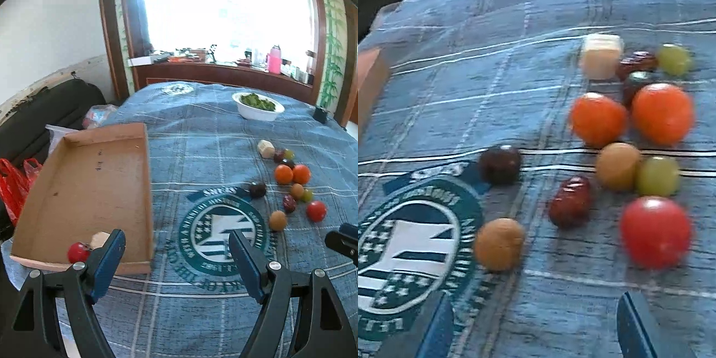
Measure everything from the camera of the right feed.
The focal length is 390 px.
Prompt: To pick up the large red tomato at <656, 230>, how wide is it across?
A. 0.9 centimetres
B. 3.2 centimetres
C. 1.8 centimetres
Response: B

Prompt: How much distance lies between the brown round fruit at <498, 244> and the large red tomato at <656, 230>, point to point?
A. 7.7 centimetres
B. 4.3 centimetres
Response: A

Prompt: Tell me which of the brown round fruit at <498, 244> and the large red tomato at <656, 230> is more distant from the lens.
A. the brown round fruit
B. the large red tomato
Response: A

